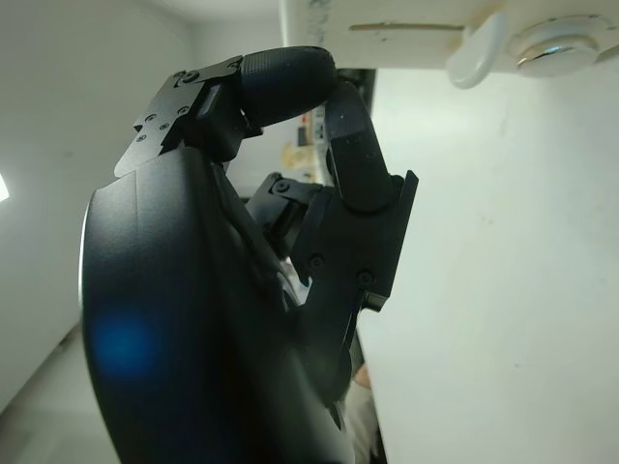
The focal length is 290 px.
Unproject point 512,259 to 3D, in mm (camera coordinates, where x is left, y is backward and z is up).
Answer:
(-156, -213, -26)

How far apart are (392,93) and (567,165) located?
1.263ft

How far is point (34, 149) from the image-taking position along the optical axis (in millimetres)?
2242

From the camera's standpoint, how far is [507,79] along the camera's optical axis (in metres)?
0.217

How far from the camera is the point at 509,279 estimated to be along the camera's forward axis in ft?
0.707

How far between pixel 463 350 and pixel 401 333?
0.182 metres

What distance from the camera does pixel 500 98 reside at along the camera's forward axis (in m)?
0.224

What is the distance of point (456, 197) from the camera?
291 millimetres

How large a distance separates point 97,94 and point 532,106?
3416 mm

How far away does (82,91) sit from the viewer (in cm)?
253.7

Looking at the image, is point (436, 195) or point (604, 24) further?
point (436, 195)

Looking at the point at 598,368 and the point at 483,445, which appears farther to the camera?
the point at 483,445

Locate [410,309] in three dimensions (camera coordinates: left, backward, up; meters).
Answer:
(-0.157, -0.416, -0.124)

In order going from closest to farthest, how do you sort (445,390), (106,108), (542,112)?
1. (542,112)
2. (445,390)
3. (106,108)

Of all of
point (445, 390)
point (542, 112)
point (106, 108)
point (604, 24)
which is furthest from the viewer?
point (106, 108)

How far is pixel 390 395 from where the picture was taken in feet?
1.678

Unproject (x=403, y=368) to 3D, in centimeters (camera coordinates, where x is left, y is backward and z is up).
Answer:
(-15.6, -44.1, -22.2)

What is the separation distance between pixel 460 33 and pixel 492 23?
0.013 metres

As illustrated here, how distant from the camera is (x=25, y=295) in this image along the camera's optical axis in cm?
233.7

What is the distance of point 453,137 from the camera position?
0.972 feet

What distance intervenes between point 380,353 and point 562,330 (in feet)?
1.480

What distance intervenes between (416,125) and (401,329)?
1.007ft

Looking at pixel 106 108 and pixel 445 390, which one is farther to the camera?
pixel 106 108
